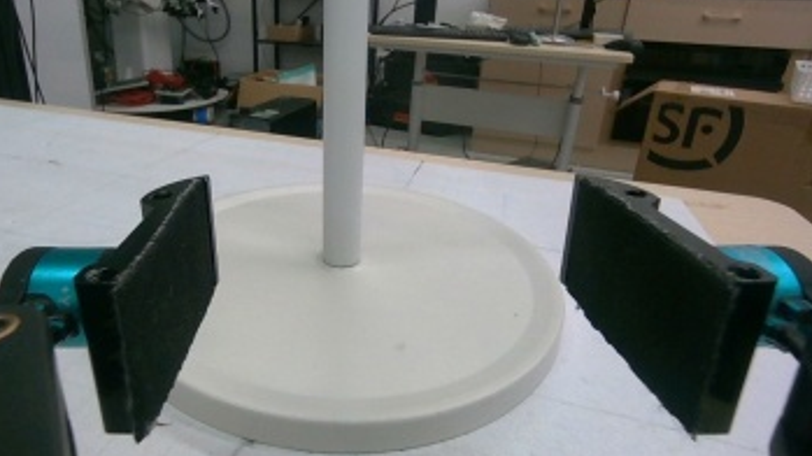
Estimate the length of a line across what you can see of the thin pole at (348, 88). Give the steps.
Physical span ~ 1.8 cm
Edges: (324, 88), (366, 88)
Apparent span = 366 - 324 = 42 px
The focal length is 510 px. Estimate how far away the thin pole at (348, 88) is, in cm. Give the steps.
Depth = focal length * physical span / apparent span = 510 * 1.8 / 42 = 21.9 cm
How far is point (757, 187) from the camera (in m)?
1.38
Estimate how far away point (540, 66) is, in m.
2.34
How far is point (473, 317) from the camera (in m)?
0.21
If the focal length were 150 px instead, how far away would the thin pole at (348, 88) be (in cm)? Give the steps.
Depth = focal length * physical span / apparent span = 150 * 1.8 / 42 = 6.4 cm
